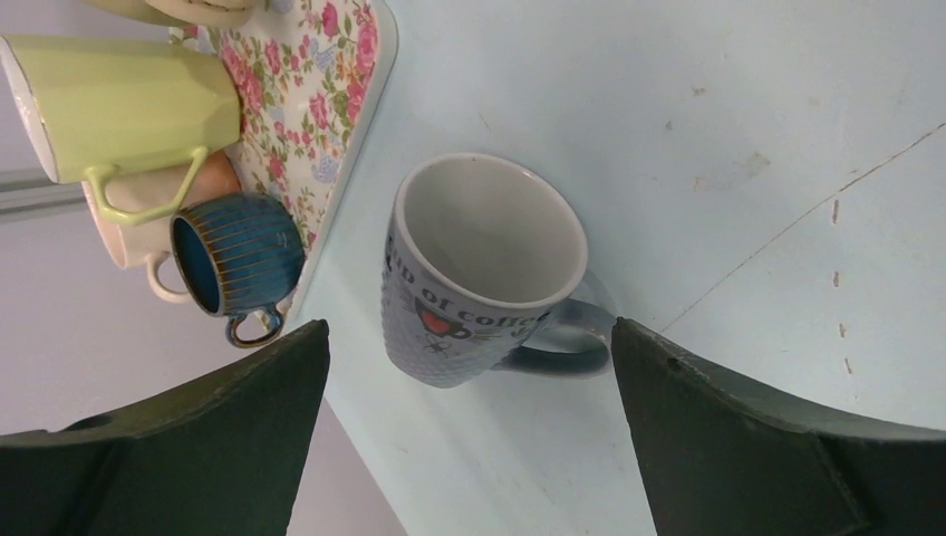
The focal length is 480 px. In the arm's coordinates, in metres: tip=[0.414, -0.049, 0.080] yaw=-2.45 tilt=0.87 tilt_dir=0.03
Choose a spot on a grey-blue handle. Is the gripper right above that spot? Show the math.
Grey-blue handle: at (579, 315)
Going straight down, the gripper lands at: (476, 327)
Error right in the image ≈ 0.010 m
Error up in the image ≈ -0.010 m, after correcting for the viewing angle (in raw pixels, the point is above the landing spot)
Image right, in the arm's axes = (cos(yaw), sin(yaw)) = (cos(-2.45), sin(-2.45)) = (-0.770, -0.638)
Image up, in the arm's axes = (-sin(yaw), cos(yaw)) = (0.638, -0.770)
Move = error right × image right + error up × image up = 0.010 × (-0.770, -0.638) + (-0.010) × (0.638, -0.770) = (-0.014, 0.001) m
New position = tip + move = (0.414, -0.049) + (-0.014, 0.001) = (0.400, -0.048) m
Distance to move = √((-0.014)² + 0.001²) = 0.014 m
Lined up (within 0.02 m)? 0.014 < 0.02, so yes
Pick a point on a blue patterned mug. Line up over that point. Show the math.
Blue patterned mug: at (234, 235)
Going straight down, the gripper lands at: (476, 327)
Error right in the image ≈ -0.220 m
Error up in the image ≈ -0.019 m, after correcting for the viewing angle (in raw pixels, the point is above the landing spot)
Image right, in the arm's axes = (cos(yaw), sin(yaw)) = (cos(-2.45), sin(-2.45)) = (-0.770, -0.638)
Image up, in the arm's axes = (-sin(yaw), cos(yaw)) = (0.638, -0.770)
Move = error right × image right + error up × image up = -0.220 × (-0.770, -0.638) + (-0.019) × (0.638, -0.770) = (0.157, 0.155) m
New position = tip + move = (0.414, -0.049) + (0.157, 0.155) = (0.571, 0.106) m
Distance to move = √(0.157² + 0.155²) = 0.221 m
Lined up before the move (within 0.02 m)? 0.221 ≥ 0.02, so no
